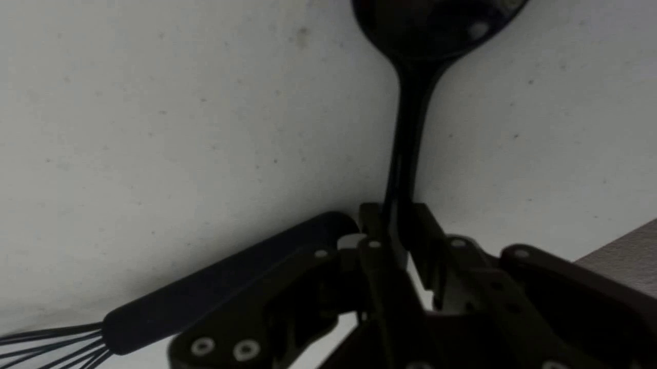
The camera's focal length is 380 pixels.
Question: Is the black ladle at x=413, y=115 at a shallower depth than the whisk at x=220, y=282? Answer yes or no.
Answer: yes

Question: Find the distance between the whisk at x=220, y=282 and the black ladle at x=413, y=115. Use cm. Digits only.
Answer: 10.5

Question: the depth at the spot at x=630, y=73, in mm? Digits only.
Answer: 139

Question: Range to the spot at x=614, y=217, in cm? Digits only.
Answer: 18.9

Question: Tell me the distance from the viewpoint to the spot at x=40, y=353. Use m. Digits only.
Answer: 0.207

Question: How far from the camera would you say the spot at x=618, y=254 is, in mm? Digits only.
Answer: 217

